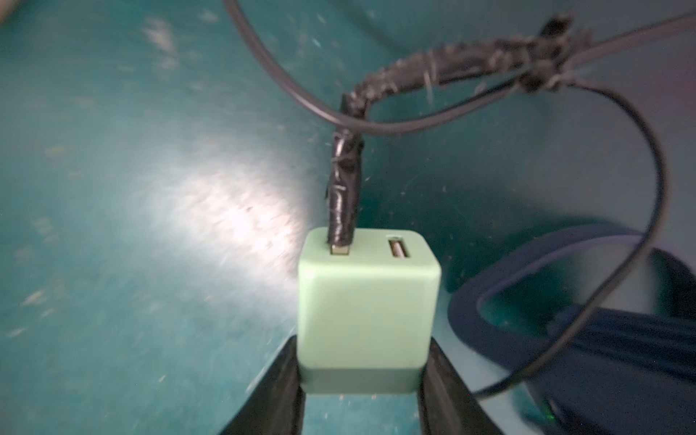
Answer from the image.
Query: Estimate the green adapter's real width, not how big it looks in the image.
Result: about 0.040m
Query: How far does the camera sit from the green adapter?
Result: about 0.069m
